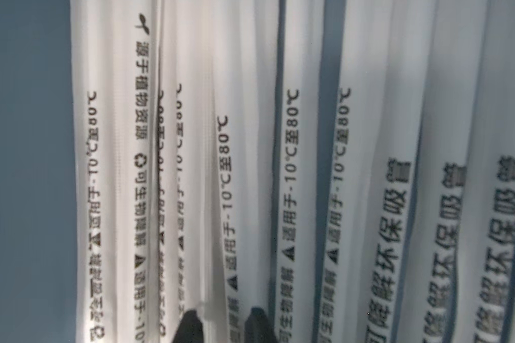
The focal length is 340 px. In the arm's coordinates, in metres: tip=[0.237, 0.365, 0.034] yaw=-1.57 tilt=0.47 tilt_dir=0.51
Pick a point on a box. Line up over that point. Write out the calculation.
Box: pixel (8, 75)
Where the gripper would land: (219, 305)
Error right in the picture ≈ -0.053 m
Error up in the picture ≈ 0.063 m
Picture right, in the arm's axes = (cos(yaw), sin(yaw)) = (cos(-1.57), sin(-1.57)) = (0.001, -1.000)
Picture up, in the arm's axes = (-sin(yaw), cos(yaw)) = (1.000, 0.001)
Move = error right × picture right + error up × picture up = -0.053 × (0.001, -1.000) + 0.063 × (1.000, 0.001) = (0.063, 0.053) m
Goal = tip + move = (0.237, 0.365) + (0.063, 0.053) = (0.300, 0.418) m
Distance to move = √(0.063² + 0.053²) = 0.082 m
Lined up before the move (within 0.02 m)? 0.082 ≥ 0.02, so no
